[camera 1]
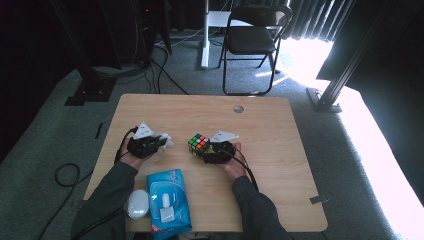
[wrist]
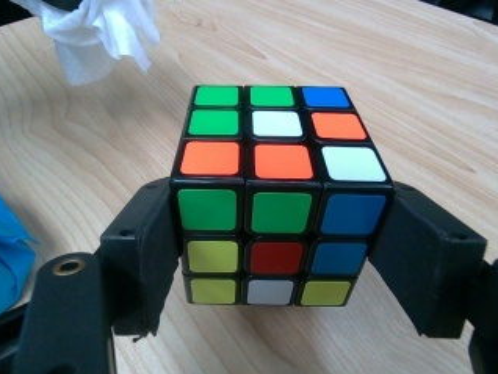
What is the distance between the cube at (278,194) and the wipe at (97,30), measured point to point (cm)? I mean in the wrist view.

13.4

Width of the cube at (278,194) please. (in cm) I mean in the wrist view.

5.0

